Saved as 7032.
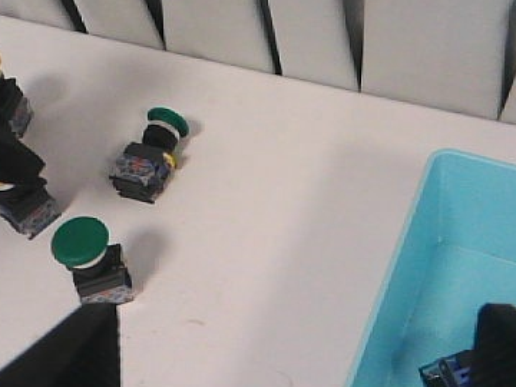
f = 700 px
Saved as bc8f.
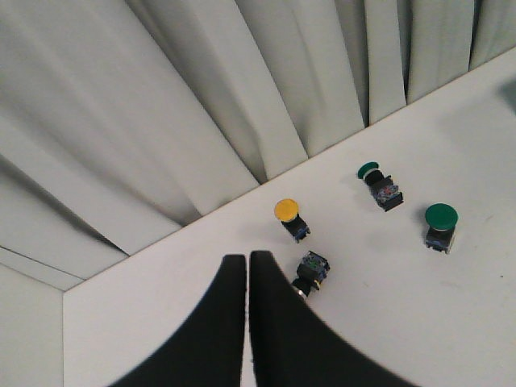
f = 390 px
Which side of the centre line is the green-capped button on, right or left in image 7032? left
